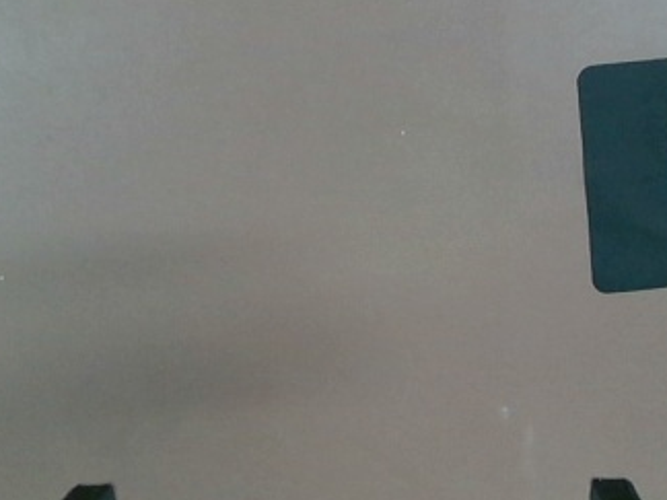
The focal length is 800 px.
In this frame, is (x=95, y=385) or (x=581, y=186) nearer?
(x=581, y=186)

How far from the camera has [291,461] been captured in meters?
0.600

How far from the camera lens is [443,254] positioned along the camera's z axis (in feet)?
1.830

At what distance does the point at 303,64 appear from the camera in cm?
54.0

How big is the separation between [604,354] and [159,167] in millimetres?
340

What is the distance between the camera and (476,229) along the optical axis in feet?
1.810

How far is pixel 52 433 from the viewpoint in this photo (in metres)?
0.614

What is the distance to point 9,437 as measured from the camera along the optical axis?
618 millimetres

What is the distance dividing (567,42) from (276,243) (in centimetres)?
24.3

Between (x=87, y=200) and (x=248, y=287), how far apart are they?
12.7 cm

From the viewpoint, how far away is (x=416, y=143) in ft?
1.779

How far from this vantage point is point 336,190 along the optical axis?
55.5 centimetres

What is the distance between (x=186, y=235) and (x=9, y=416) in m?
0.192

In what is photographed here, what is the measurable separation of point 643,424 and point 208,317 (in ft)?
1.060

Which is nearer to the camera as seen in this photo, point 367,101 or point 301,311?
point 367,101

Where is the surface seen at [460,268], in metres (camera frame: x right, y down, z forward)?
(0.090, 0.013, 0.559)

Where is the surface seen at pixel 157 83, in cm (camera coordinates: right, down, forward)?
(-11.9, -11.4, 55.1)

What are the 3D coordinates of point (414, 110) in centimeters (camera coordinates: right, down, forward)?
(5.6, -9.6, 53.8)

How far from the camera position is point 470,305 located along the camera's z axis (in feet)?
1.849

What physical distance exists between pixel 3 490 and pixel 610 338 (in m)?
0.460
